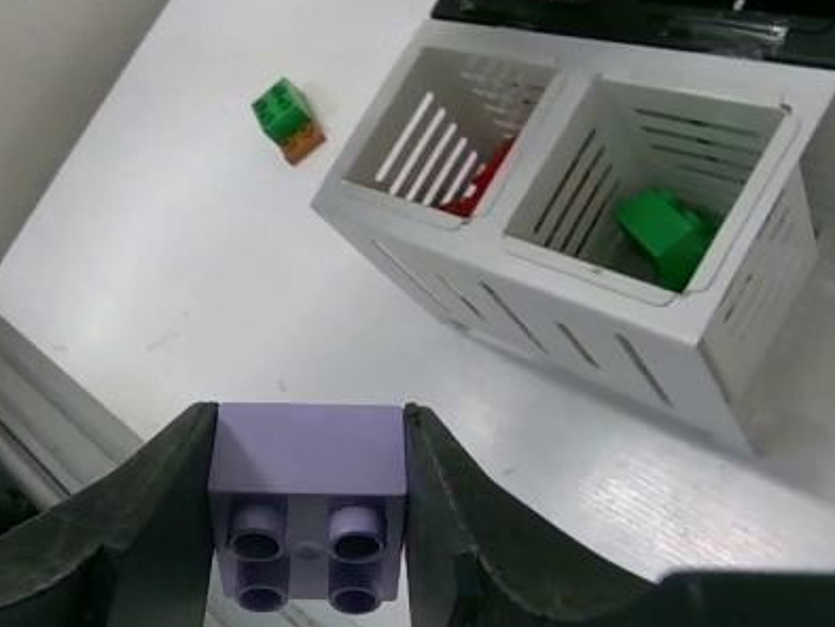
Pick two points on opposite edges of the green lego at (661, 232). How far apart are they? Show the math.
Physical size ≈ 2.9 cm
Endpoints: (644, 256), (684, 203)
Size in pixels = √((684 − 644)² + (256 − 203)²) = 66 px
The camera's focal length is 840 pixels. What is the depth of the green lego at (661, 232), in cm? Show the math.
Depth = focal length × physical size / size in pixels = 840 × 2.9 / 66 = 36.9 cm
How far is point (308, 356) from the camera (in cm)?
51.9
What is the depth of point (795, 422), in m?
0.353
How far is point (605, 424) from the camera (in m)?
0.398
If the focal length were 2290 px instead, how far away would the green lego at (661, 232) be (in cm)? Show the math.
Depth = focal length × physical size / size in pixels = 2290 × 2.9 / 66 = 100.6 cm
